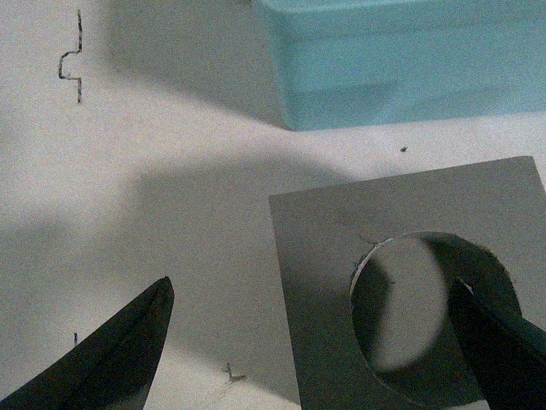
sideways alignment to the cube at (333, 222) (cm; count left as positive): -1
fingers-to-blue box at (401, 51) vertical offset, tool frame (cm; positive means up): 6
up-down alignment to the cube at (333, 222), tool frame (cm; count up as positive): 1
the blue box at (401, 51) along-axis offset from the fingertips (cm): 6
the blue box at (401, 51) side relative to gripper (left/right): right
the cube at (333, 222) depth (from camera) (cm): 11
